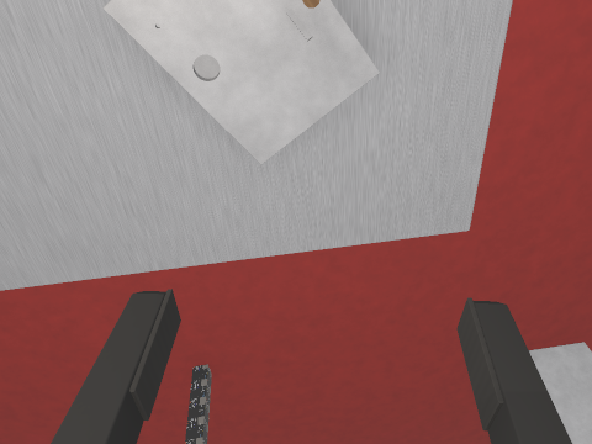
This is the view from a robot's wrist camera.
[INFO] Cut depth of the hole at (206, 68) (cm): 0.8
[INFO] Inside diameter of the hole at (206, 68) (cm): 2.6
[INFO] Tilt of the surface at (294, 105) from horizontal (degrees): 0
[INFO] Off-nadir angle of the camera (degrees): 36
